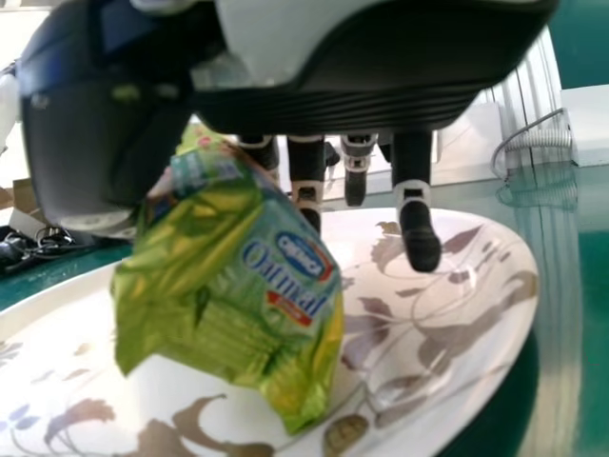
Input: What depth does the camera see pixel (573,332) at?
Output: 94 mm.
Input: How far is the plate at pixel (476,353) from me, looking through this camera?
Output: 70 mm.
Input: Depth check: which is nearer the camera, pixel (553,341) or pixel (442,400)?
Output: Pixel (442,400).
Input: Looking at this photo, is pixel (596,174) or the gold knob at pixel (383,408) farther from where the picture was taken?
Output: The camera can't see the gold knob from here.
